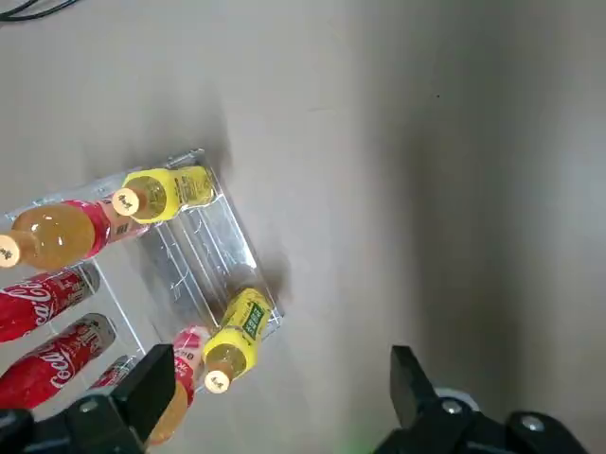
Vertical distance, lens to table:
58 centimetres
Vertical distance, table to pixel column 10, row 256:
30 centimetres
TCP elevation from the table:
44 centimetres
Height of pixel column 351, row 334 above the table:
0 centimetres
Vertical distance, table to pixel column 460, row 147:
0 centimetres
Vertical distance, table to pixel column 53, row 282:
22 centimetres
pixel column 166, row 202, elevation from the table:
18 centimetres
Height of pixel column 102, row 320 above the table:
17 centimetres
